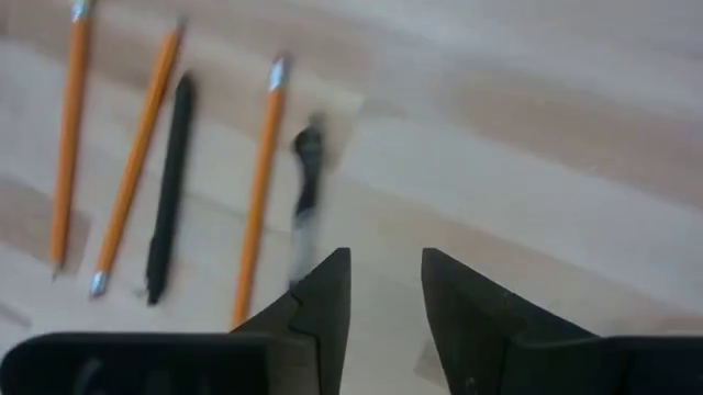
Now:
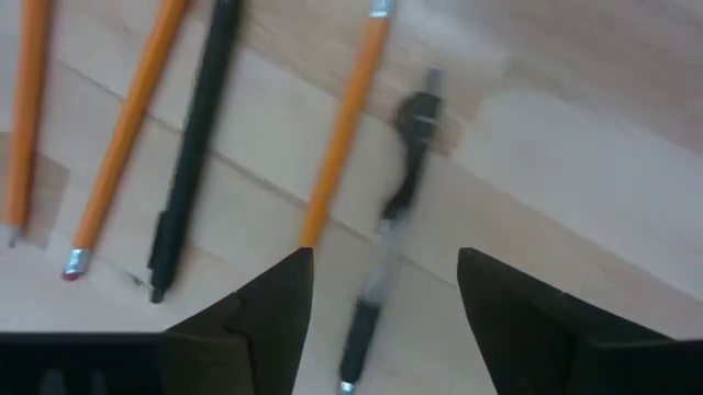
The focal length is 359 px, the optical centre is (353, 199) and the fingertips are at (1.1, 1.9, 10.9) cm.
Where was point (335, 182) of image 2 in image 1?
[263, 199]
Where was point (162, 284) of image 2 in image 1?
[155, 292]
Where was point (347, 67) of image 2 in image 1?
[262, 120]
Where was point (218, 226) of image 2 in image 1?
[191, 245]
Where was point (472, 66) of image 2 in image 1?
[342, 107]
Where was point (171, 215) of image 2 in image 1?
[159, 238]
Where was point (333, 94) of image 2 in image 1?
[255, 139]
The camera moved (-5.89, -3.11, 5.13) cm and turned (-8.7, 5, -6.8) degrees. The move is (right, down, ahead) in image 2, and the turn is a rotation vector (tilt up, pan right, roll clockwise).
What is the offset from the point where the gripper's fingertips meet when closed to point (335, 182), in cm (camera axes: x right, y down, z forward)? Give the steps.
Match in image 1: (263, 199)
Lens distortion: small
Corrected for the turn = (263, 199) rotated by (8.7, -5, 6.8) degrees = (231, 130)
Parallax in x = 231 - 335 = -104 px
Pixels from centre = 231 - 353 = -122 px
Depth = (focal length · move right - pixels from centre · move ahead) / parallax = (359 · (-5.89) - (-122) · 5.13) / (-104) = (-2114.51 - (-625.86)) / (-104) = -1488.65 / (-104) = 14.3 cm
Right of the camera = (x - centre x) · depth / focal length = (335 - 353) · 14.3 / 359 = -0.7 cm
Down from the camera = (y - centre y) · depth / focal length = (182 - 199) · 14.3 / 359 = -0.7 cm
From the fingertips = (right, down, depth) - fingertips = (-0.7, -0.7, 14.3) - (1.1, 1.9, 10.9) = (-1.8, -2.6, 3.4) cm
Between the fingers? no
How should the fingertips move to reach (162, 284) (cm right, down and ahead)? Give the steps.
Match in image 1: (155, 292)
Lens distortion: small
Corrected for the turn = (155, 292) rotated by (8.7, -5, 6.8) degrees = (110, 213)
Parallax in y = 213 - 284 = -71 px
Pixels from centre = 213 - 199 = 14 px
Depth = (focal length · move down - pixels from centre · move ahead) / parallax = (359 · (-3.11) - 14 · 5.13) / (-71) = (-1116.49 - 71.82) / (-71) = -1188.31 / (-71) = 16.7 cm
Right of the camera ≈ -9.0 cm
Down from the camera ≈ 4.0 cm
From the fingertips = (right, down, depth) - fingertips = (-9.0, 4.0, 16.7) - (1.1, 1.9, 10.9) = (-10.1, 2.1, 5.8) cm
Between the fingers? no
